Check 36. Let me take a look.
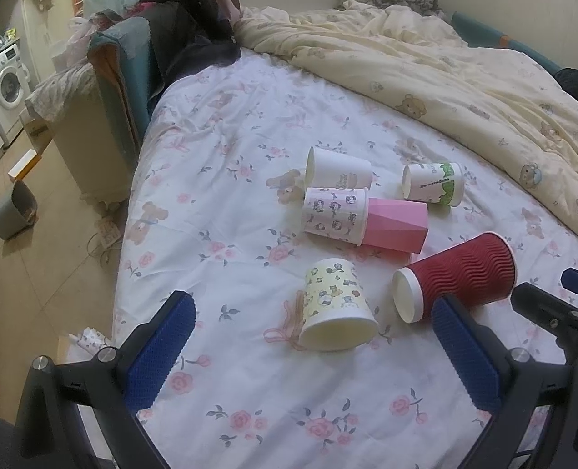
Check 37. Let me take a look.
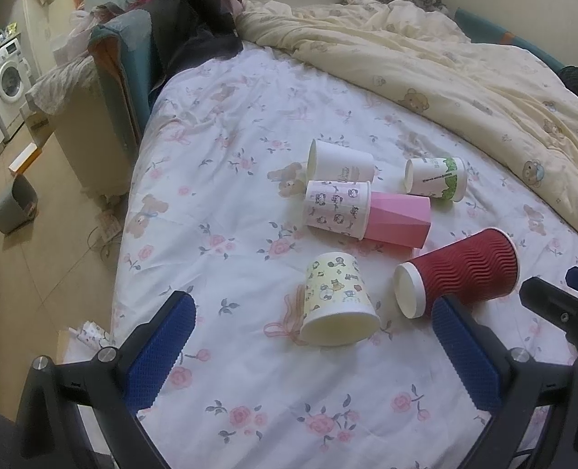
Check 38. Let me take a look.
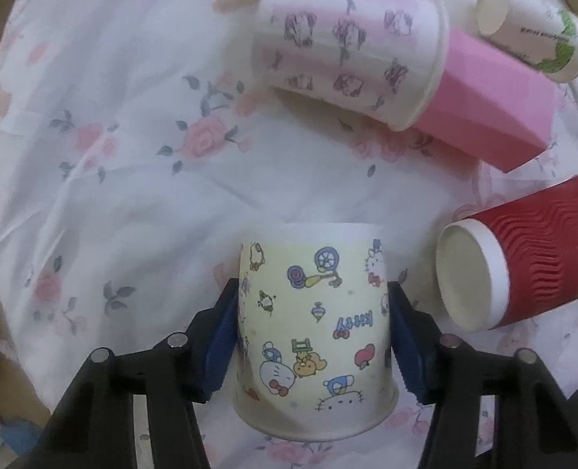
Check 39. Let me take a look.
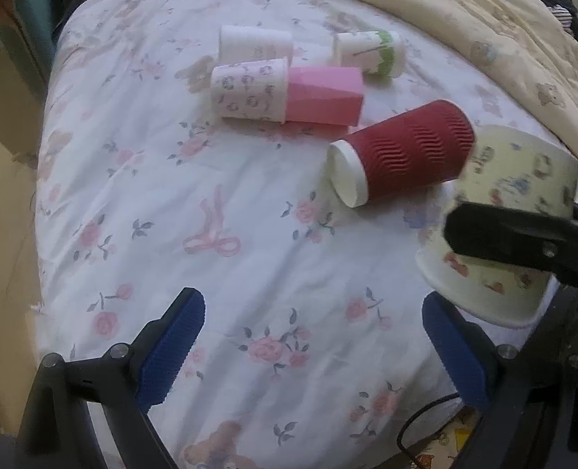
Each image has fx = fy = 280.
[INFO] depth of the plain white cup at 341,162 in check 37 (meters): 0.34
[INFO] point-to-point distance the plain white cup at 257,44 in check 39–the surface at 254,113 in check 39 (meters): 0.09
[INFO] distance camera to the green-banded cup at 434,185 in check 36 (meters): 0.36
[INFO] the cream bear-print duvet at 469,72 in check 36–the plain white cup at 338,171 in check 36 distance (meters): 0.73
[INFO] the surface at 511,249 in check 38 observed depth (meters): 0.09
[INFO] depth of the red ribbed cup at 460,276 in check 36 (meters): 0.24
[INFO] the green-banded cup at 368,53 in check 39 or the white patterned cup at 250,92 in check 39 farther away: green-banded cup
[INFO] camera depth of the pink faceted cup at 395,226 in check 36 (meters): 0.30
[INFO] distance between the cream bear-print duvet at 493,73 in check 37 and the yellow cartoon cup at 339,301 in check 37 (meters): 0.88
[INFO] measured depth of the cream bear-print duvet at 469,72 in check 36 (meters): 0.64
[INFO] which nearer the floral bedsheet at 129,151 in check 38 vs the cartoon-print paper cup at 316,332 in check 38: cartoon-print paper cup
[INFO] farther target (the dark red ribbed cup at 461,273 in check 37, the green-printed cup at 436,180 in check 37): green-printed cup
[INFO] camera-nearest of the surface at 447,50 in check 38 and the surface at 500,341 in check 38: surface at 447,50 in check 38
